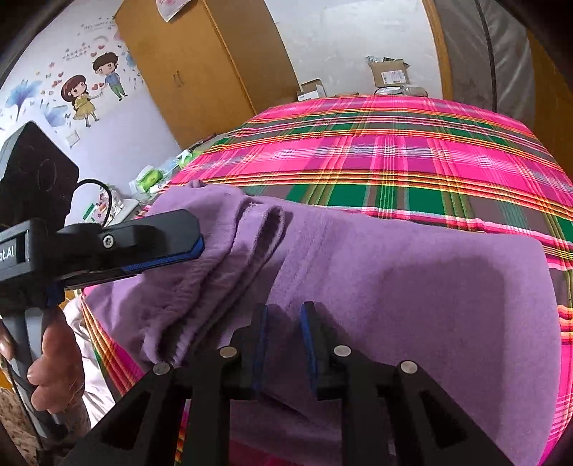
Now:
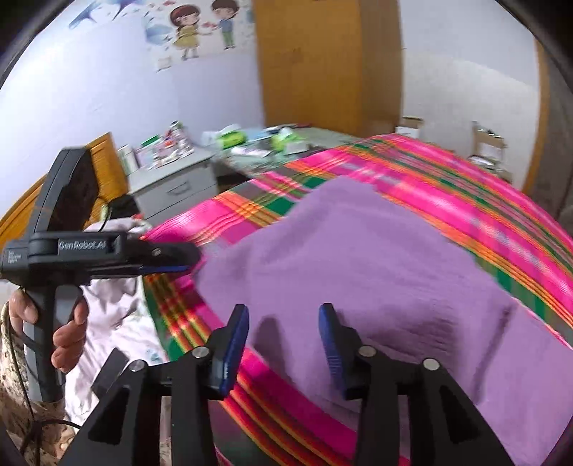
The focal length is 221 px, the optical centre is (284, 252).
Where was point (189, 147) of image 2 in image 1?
[120, 202]
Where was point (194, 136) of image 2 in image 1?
[123, 189]
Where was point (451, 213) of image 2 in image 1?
[289, 158]
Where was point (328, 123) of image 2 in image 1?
[229, 125]
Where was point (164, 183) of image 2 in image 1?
hidden
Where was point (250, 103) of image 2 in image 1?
[161, 138]
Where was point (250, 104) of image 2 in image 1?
[161, 138]
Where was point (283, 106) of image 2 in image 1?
[188, 127]
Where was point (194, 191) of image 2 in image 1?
hidden
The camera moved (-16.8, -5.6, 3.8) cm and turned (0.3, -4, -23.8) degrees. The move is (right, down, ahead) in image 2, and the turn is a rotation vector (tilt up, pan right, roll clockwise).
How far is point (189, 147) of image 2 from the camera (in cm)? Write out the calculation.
Same point in image 1: (120, 202)
Lens distortion: too large to triangulate
Depth by eye ≈ 96.8 cm
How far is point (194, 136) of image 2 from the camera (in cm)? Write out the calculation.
Same point in image 1: (123, 189)
Lens distortion: too large to triangulate
Depth by eye ≈ 122.2 cm
